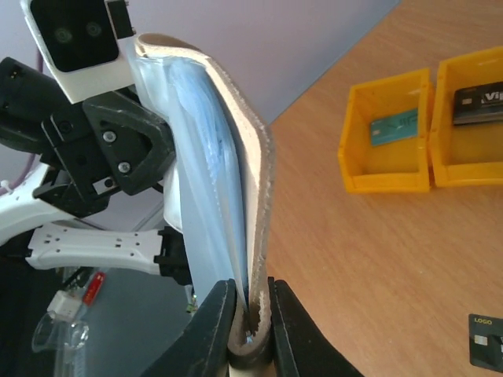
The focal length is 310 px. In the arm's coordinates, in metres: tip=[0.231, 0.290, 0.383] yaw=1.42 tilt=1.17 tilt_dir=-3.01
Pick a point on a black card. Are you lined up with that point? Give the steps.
Black card: at (486, 329)
Where the gripper would land if lowered vertically: (251, 295)
Offset right in the image ≈ 0.065 m
Offset up in the image ≈ 0.044 m (measured parallel to the ground, though from here the point appears below the landing spot)
Image right, in the arm's axes = (cos(yaw), sin(yaw)) = (cos(1.42), sin(1.42)) = (0.150, 0.989)
Image up, in the arm's axes = (-sin(yaw), cos(yaw)) = (-0.989, 0.150)
Move = offset right × image right + offset up × image up = 0.065 × (0.150, 0.989) + 0.044 × (-0.989, 0.150) = (-0.034, 0.071) m
Target = tip + move = (0.231, 0.290) + (-0.034, 0.071) = (0.197, 0.361) m
Length of the move = √((-0.034)² + 0.071²) = 0.079 m
Lined up (within 0.02 m)? 0.079 ≥ 0.02, so no
